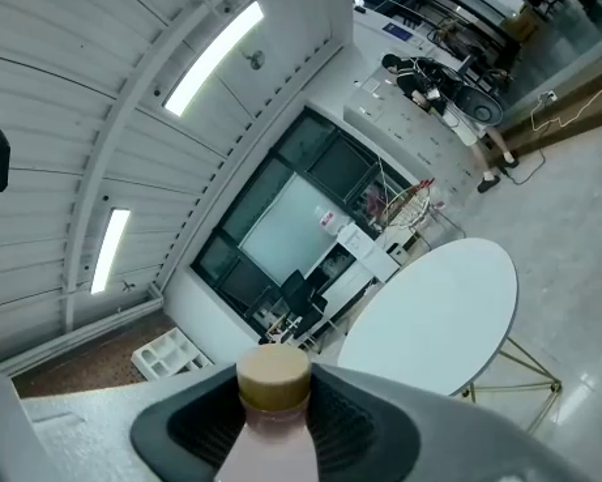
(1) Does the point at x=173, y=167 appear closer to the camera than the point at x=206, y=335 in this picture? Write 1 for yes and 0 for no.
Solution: 1
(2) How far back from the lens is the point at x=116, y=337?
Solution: I'd say 2.18 m.
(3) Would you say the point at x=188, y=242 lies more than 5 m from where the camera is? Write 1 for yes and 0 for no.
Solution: 0
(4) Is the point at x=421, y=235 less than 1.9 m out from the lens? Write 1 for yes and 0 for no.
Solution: 0
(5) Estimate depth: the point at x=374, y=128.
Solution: Roughly 2.25 m from the viewpoint.
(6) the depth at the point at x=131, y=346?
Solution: Depth: 2.26 m.
